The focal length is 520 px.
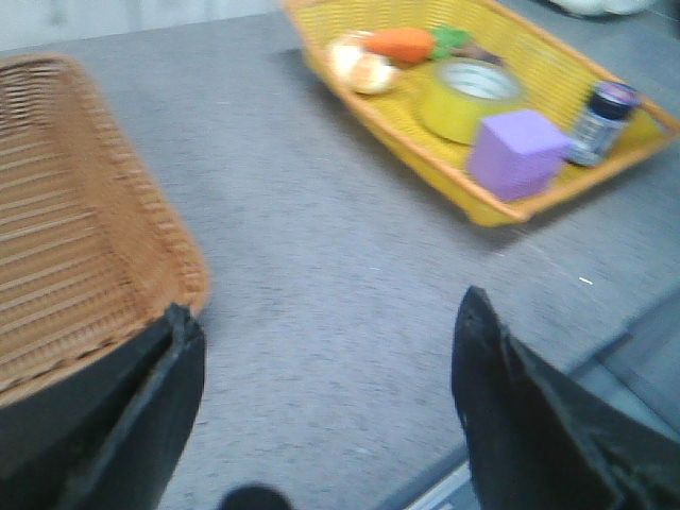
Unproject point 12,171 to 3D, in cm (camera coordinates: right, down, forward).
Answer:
(-28.3, -5.2, 45.2)

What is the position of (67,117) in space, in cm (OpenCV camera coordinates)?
(-24.3, -10.2, 46.8)

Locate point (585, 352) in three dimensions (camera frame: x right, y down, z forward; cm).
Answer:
(18.8, 9.3, 40.4)

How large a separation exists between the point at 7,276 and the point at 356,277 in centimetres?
25.7

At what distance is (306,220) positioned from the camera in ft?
1.548

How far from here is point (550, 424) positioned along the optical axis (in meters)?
0.077

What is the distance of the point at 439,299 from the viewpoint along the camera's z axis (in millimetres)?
423

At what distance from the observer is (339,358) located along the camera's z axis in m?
0.375

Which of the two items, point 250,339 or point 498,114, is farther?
point 498,114

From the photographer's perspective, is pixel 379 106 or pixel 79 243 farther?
pixel 379 106

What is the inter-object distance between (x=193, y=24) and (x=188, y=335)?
2.330 feet

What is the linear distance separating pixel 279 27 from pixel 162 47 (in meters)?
0.169

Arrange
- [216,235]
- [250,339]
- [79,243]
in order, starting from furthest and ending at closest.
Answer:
[216,235] > [79,243] > [250,339]

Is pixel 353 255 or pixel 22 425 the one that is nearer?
pixel 22 425

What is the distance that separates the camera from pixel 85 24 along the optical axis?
25.35 inches

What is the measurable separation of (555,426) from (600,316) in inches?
15.78

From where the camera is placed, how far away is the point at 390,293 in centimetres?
42.2

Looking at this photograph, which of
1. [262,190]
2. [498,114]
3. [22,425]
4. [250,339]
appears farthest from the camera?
[498,114]

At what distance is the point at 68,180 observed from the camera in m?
0.453

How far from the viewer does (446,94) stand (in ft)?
1.801

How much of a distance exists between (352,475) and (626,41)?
2.693 ft

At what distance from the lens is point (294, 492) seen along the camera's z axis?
309mm

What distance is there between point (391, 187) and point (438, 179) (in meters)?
0.063
